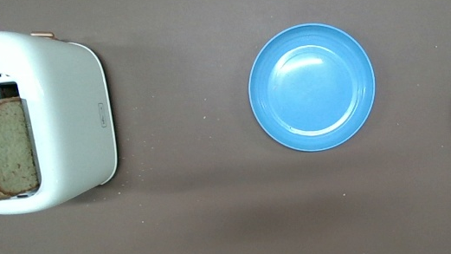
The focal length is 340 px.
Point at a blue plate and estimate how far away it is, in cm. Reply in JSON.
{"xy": [312, 78], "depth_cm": 54.0}
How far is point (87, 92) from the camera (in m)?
0.480
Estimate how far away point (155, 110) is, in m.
0.556
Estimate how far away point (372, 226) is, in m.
0.589
